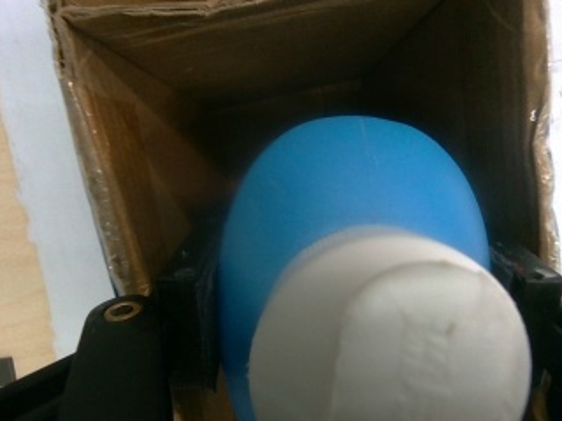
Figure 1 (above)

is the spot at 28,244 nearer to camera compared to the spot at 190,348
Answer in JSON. {"estimate": false}
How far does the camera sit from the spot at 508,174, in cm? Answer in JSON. {"estimate_cm": 8.7}
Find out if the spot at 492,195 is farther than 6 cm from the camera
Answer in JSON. {"estimate": true}
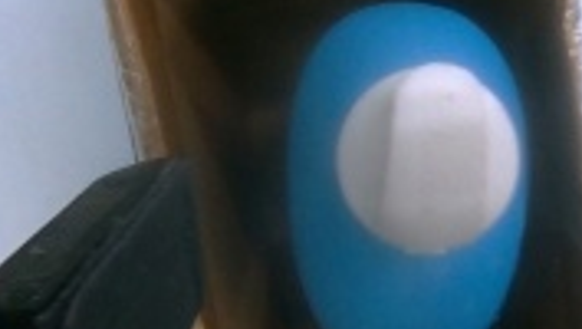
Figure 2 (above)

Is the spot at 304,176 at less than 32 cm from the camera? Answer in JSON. {"estimate": true}
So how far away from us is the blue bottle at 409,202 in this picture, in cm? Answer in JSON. {"estimate_cm": 12.4}
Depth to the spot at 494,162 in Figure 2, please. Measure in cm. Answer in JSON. {"estimate_cm": 12.2}
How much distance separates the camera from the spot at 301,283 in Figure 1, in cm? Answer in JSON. {"estimate_cm": 5.9}
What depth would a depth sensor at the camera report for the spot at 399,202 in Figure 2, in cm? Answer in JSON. {"estimate_cm": 12.5}
